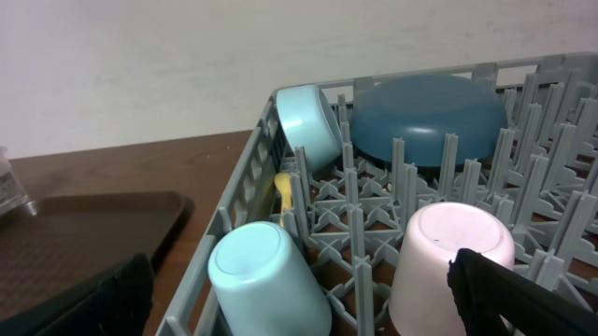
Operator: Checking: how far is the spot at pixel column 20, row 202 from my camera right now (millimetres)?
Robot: 473
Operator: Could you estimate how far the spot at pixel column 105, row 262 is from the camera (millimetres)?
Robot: 351
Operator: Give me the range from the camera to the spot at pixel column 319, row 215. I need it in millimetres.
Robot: 354
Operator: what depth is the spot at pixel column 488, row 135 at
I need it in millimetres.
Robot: 331
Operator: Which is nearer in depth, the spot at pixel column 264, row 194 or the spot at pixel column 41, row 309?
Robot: spot at pixel column 41, row 309
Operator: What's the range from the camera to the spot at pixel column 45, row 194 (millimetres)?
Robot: 518
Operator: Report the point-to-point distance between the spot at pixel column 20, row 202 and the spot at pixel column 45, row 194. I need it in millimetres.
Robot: 45
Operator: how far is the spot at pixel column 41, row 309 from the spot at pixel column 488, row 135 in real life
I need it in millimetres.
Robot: 382
